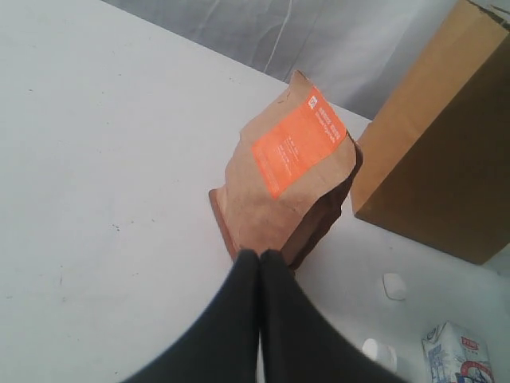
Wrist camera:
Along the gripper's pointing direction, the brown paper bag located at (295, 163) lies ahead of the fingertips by 22 cm.
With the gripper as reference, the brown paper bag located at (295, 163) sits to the right.
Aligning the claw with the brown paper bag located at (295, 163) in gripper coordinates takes 3 cm right and 4 cm down.
